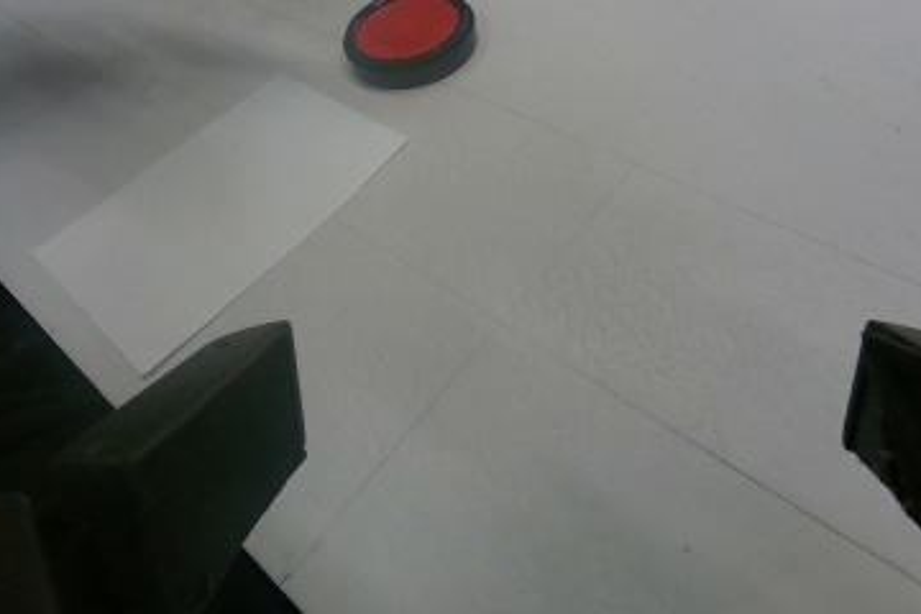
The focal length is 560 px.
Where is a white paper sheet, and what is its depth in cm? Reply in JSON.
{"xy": [165, 251], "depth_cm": 24.1}
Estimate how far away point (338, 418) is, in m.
0.191
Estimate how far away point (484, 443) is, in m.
0.180
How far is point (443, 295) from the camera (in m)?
0.211
